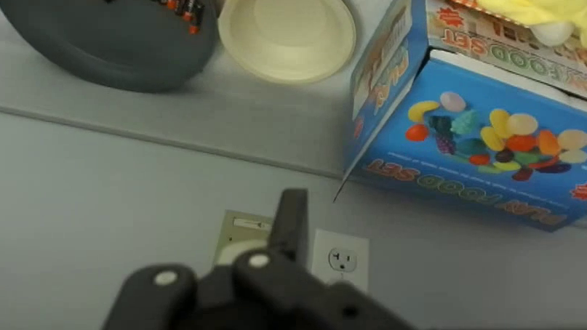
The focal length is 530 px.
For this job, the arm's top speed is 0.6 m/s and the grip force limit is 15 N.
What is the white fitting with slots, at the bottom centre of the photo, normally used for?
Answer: Plugging in electrical devices
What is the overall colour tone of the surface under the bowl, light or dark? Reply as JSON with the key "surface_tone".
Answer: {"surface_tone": "light"}
Check whether the distance from the camera to the spot at (226, 314) exceeds 30cm. Answer yes or no.
Answer: no
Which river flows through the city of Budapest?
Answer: The Danube
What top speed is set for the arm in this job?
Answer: 0.6 m/s
The wall outlet at (341, 260) — depth? A rough figure will do.
Answer: 63cm
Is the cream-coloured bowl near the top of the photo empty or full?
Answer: The cream-coloured bowl is empty.
ok so the spot at (139, 48) and the spot at (544, 55), which one is further away from the camera in this shot
Answer: the spot at (139, 48)
